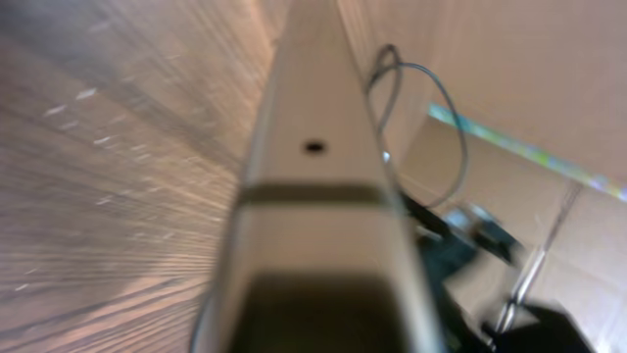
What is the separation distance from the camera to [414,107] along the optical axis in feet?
2.32

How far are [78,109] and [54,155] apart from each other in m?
0.02

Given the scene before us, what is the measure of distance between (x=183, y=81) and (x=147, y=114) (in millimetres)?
22

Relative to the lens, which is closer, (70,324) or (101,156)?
(101,156)

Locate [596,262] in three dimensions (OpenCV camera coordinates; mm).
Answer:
(724, 218, 809)

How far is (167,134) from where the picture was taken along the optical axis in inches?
5.83

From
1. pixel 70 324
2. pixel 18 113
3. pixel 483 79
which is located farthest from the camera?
pixel 483 79

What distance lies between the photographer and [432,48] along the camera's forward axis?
0.57 meters

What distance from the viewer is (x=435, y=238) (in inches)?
9.47

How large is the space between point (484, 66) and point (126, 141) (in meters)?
0.75

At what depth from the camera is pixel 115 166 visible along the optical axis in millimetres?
133

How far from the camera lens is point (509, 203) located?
0.89 metres

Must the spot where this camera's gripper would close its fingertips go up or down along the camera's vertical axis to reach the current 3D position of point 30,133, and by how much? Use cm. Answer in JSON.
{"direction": "up", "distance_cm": 4.8}

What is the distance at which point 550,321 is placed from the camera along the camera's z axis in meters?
0.23

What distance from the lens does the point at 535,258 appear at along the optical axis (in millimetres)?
843

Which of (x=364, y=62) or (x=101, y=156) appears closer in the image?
(x=101, y=156)

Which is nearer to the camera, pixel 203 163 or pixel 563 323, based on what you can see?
pixel 203 163

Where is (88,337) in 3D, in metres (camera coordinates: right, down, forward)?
(-0.119, 0.085, 0.166)

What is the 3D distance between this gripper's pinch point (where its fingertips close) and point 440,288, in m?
0.17

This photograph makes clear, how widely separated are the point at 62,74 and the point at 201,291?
0.20 m

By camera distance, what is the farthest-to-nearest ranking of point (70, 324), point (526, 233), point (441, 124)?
point (441, 124)
point (526, 233)
point (70, 324)

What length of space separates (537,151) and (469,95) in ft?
0.88

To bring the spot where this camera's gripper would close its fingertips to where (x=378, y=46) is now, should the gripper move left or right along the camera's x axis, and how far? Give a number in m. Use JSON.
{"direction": "right", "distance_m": 0.068}

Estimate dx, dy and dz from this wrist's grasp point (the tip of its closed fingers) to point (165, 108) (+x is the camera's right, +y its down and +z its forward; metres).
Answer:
(-0.065, -0.064, 0.045)

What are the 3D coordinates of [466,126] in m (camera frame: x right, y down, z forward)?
(0.460, -0.152, 0.958)

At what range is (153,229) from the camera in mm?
171

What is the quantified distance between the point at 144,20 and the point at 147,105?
3.3cm
